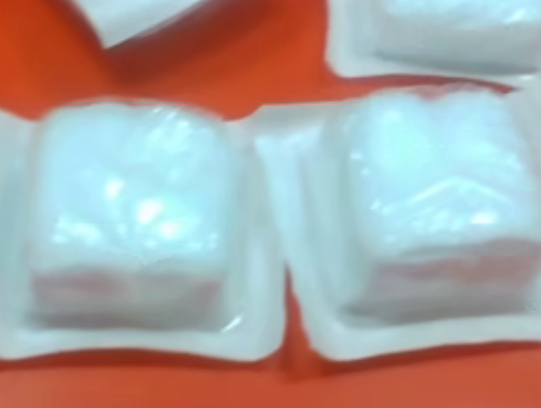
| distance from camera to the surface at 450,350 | 0.30 m |
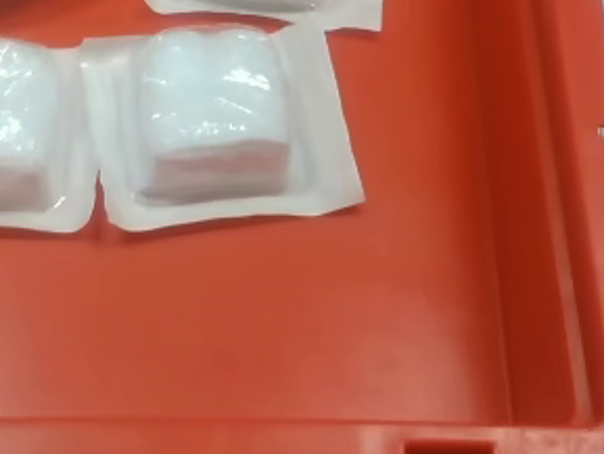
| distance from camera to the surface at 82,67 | 0.43 m |
